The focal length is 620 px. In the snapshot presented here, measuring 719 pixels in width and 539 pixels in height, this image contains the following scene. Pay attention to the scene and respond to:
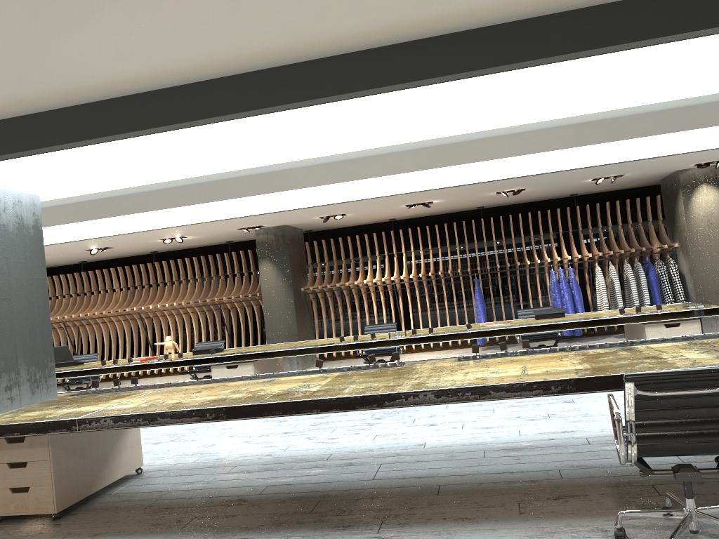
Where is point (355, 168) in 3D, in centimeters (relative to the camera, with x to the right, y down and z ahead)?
(-4, -96, 661)

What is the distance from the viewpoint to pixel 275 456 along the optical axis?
5498mm

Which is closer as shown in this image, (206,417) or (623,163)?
(206,417)

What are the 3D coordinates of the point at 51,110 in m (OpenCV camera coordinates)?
(-2.02, -0.97, 4.08)

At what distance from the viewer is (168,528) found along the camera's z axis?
3.97 meters

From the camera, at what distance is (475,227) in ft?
61.7

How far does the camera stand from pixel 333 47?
358 cm

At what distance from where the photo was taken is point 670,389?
9.21 feet

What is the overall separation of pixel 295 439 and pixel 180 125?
11.2ft

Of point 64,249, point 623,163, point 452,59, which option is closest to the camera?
point 452,59

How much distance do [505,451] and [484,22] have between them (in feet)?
10.3

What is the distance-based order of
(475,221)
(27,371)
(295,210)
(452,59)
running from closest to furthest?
(452,59)
(27,371)
(295,210)
(475,221)

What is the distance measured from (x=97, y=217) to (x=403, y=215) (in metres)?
6.73

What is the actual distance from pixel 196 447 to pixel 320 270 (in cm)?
719

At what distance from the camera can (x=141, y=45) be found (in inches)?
128

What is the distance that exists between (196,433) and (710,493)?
514cm

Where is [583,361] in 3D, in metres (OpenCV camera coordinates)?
(1.46, 0.67, 4.06)

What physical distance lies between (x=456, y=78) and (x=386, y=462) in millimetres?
2972

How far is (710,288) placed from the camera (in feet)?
34.0

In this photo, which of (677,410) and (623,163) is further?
(623,163)

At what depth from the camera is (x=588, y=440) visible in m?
4.88

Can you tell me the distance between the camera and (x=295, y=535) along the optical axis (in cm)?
362

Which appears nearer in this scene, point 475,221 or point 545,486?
point 545,486
